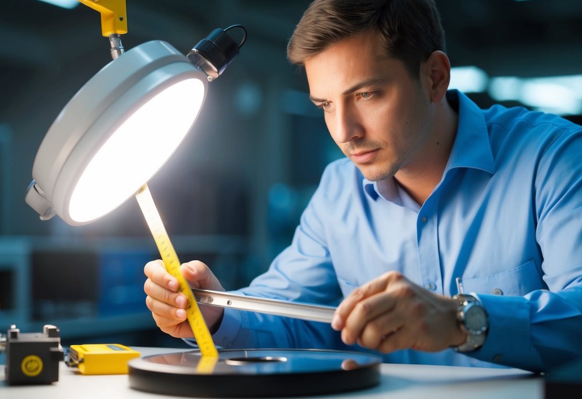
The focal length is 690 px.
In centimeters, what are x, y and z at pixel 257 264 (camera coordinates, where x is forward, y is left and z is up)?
(571, 28, -53)

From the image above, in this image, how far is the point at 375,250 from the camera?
157 cm

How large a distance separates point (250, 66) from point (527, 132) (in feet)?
18.5

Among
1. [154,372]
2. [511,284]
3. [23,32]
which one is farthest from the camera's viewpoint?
[23,32]

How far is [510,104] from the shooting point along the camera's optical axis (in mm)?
10009

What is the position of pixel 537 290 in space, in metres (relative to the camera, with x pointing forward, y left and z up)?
(1.10, -0.40, -0.15)

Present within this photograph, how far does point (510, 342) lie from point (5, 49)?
5.64 meters

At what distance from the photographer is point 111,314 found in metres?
3.60

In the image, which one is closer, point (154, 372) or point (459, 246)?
point (154, 372)

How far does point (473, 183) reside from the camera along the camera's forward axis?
1.47m

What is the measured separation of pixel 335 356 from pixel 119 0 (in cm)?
65

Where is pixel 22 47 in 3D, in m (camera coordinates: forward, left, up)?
(5.89, 2.27, 1.28)

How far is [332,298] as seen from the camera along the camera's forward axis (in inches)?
68.6

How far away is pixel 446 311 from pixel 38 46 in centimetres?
578

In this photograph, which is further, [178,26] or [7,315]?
[178,26]

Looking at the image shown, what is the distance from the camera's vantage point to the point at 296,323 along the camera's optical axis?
1546 mm

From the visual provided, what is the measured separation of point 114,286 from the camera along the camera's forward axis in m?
3.66

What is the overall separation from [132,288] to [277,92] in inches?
158

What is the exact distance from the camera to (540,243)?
133 centimetres

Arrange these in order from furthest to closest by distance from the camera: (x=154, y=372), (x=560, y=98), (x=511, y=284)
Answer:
(x=560, y=98) > (x=511, y=284) > (x=154, y=372)

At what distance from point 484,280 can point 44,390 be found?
0.89 m

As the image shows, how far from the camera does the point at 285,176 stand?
26.7 ft

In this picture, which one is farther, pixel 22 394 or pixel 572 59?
pixel 572 59
